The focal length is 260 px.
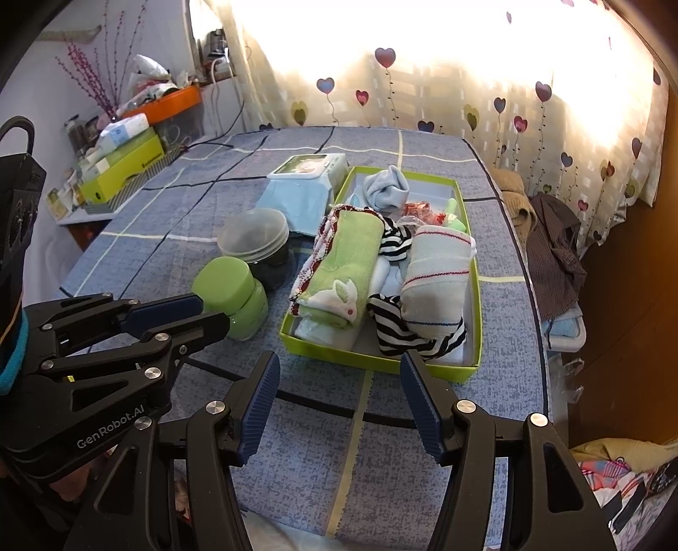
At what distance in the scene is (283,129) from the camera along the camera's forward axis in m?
0.601

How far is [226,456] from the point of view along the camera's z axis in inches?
2.38

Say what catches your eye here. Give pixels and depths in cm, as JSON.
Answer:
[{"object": "green tray", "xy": [382, 363], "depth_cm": 18.1}, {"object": "black-and-white striped fabric", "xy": [398, 326], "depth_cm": 18.7}, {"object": "rolled green towel", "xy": [339, 271], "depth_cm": 19.8}, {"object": "bundled light blue sock", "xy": [386, 187], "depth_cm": 28.6}]

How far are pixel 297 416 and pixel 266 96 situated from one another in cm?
77.6

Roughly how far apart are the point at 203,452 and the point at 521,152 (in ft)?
2.964

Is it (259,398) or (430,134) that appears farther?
(430,134)

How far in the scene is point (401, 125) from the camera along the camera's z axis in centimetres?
62.2

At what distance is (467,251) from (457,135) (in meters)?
0.637

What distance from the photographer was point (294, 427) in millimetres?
174

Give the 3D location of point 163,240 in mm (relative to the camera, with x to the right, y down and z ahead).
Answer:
(-274, -74, 338)

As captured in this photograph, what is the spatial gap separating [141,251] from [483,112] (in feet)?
2.701

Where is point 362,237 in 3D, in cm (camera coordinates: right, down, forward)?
(2.0, -4.3, 21.5)

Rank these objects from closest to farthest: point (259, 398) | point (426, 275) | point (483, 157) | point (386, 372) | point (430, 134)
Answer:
point (259, 398) < point (426, 275) < point (386, 372) < point (430, 134) < point (483, 157)

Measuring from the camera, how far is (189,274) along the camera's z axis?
0.934 feet

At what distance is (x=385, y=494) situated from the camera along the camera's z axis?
5.37 inches

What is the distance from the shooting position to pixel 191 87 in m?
0.567

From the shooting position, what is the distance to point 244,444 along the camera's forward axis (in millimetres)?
65

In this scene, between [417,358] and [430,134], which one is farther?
[430,134]
